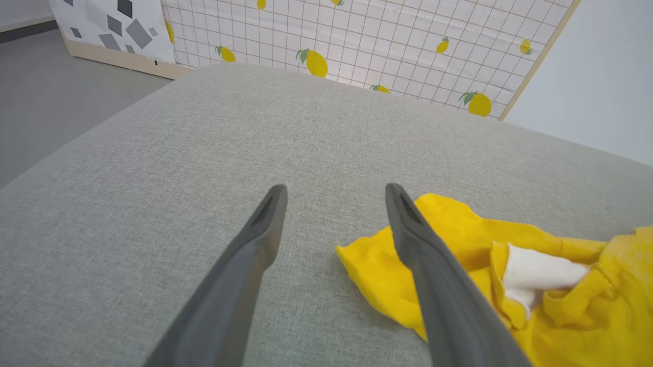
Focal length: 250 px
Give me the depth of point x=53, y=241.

About 151 mm.

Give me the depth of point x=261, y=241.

About 77 mm.

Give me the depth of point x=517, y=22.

About 684 mm.

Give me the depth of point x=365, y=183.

About 217 mm.

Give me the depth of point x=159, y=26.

About 886 mm.

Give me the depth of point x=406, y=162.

About 247 mm.

